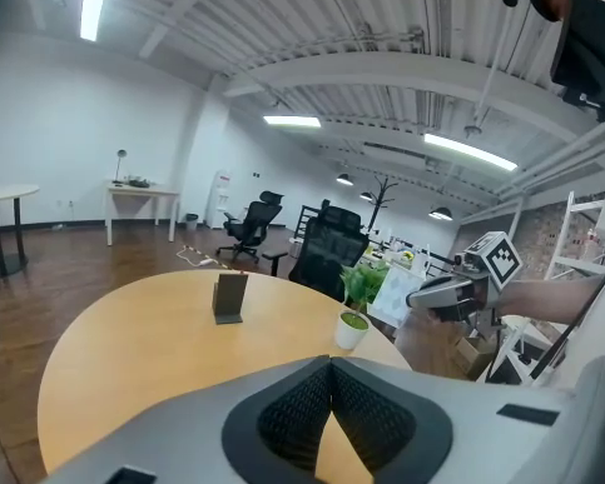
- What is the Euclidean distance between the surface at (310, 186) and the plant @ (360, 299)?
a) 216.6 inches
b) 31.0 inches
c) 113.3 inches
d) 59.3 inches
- a) 216.6 inches
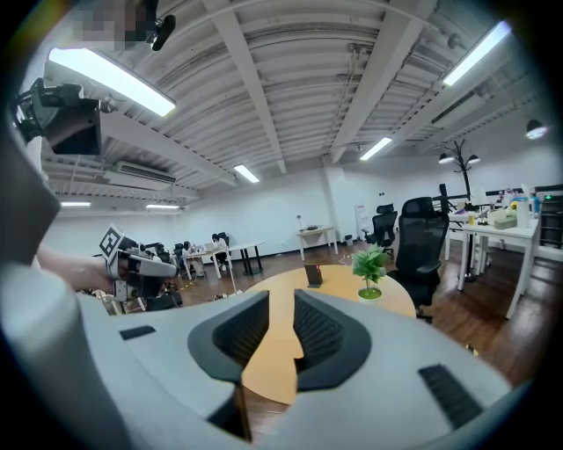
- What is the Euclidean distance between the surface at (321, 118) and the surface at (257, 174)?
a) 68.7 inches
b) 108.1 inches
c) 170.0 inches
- b) 108.1 inches
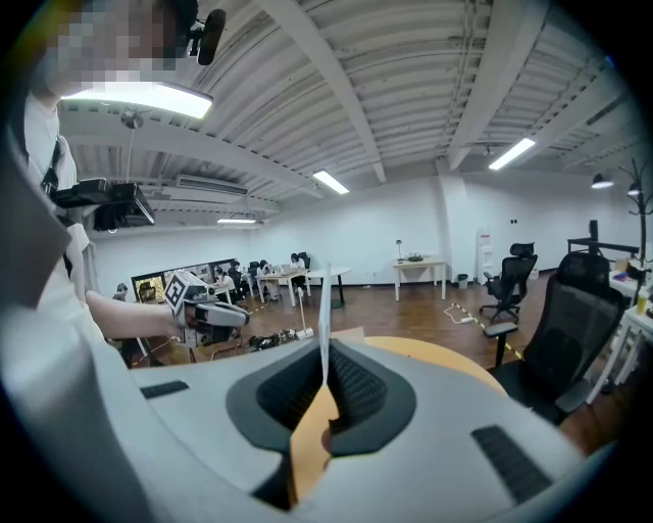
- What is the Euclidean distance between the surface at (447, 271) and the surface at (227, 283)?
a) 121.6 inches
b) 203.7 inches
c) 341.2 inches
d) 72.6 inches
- b) 203.7 inches
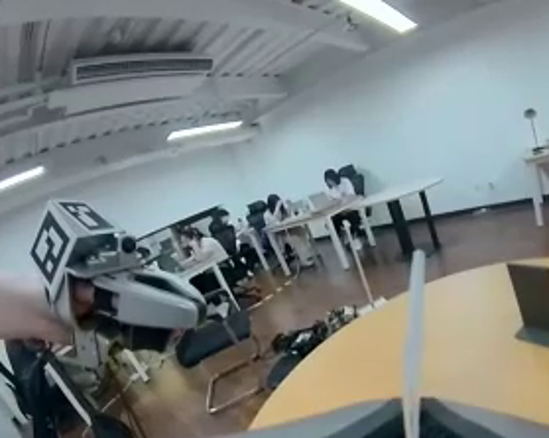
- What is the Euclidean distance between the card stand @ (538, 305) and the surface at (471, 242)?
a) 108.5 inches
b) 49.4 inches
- a) 108.5 inches
